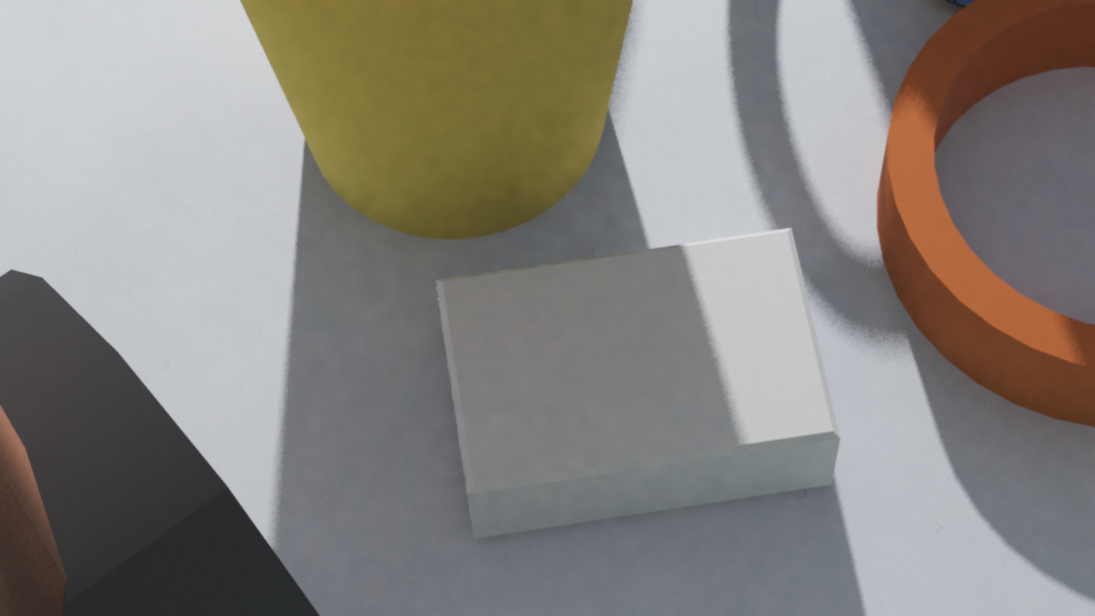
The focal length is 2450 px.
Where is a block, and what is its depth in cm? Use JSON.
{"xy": [637, 383], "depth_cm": 46.0}
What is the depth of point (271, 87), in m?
0.522
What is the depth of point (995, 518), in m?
0.471
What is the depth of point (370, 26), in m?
0.417
